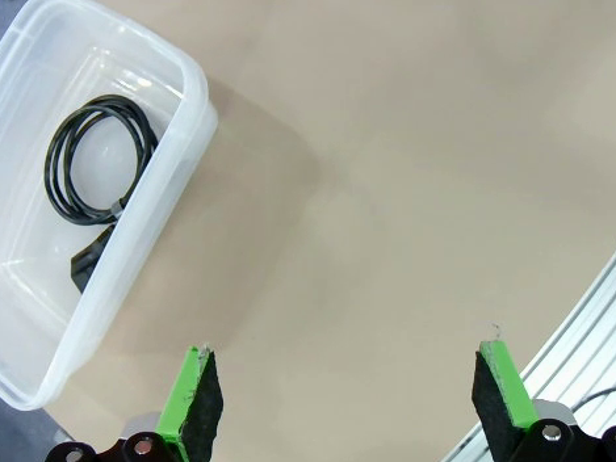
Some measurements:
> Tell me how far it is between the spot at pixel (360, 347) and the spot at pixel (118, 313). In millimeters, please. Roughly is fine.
241
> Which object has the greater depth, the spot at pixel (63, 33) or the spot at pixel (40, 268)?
spot at pixel (40, 268)
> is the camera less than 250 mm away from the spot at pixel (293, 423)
Nope.
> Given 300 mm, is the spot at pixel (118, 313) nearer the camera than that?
Nope.
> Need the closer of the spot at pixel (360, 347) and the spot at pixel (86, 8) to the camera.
spot at pixel (86, 8)
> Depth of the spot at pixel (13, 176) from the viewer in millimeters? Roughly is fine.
434
